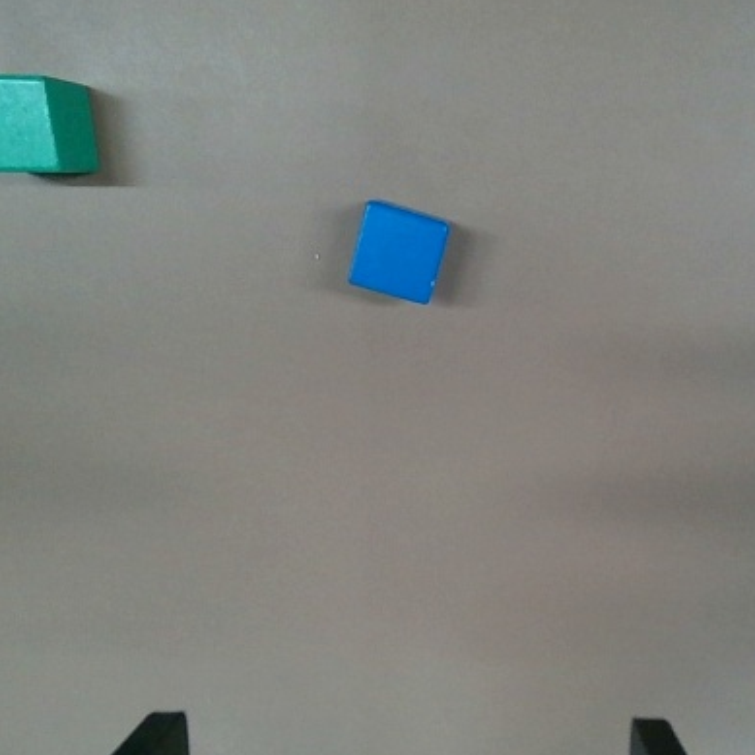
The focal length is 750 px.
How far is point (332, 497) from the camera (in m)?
0.545
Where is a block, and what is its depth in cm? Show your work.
Pixel: (28, 123)
Edges: (28, 76), (28, 171)
Size in the image = 171 - 76 = 95 px
Physical size: about 4.9 cm
Distance = focal length * physical size / size in the image = 750 * 4.9 / 95 = 38.7 cm
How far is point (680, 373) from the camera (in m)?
0.512
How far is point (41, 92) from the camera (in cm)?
40.6
